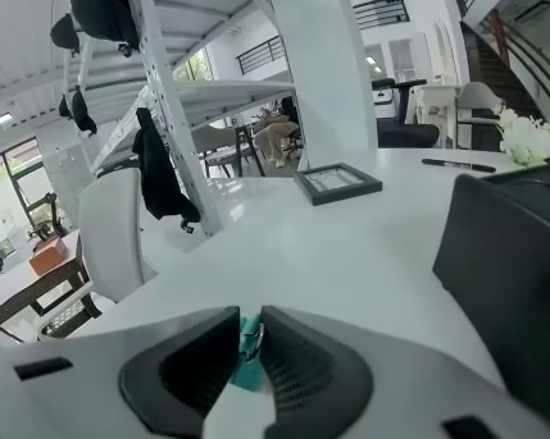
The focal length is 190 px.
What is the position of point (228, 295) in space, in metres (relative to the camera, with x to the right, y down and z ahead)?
(-0.040, 0.069, 0.164)

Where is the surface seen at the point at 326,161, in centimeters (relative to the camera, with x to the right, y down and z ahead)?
(17.8, -19.6, 64.1)

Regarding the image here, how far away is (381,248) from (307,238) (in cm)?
7.8

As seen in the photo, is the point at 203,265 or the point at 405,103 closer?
the point at 203,265

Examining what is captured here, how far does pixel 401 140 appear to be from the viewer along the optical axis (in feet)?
2.559

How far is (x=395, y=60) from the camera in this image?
337.9 cm

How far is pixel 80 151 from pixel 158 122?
473.7 cm

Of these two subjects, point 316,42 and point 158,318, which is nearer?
point 158,318

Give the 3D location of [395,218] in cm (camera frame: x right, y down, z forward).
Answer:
(14.2, -0.1, 21.2)

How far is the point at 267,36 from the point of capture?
419.7 cm

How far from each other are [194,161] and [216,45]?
6.943 m

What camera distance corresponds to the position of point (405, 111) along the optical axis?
102.5cm

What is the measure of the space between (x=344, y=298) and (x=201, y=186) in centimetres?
32.5

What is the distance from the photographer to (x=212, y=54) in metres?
4.565

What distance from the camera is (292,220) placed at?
0.260 meters

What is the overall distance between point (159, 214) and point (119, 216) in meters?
0.078

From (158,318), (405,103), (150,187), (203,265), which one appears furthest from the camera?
(405,103)

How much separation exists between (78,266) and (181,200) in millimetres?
709

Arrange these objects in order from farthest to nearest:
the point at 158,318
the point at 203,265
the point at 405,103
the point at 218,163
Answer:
1. the point at 218,163
2. the point at 405,103
3. the point at 203,265
4. the point at 158,318

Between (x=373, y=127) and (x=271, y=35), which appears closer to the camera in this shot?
(x=373, y=127)

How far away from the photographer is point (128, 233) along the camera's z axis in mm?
274

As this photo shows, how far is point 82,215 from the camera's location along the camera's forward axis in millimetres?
425

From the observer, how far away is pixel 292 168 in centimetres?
267.4
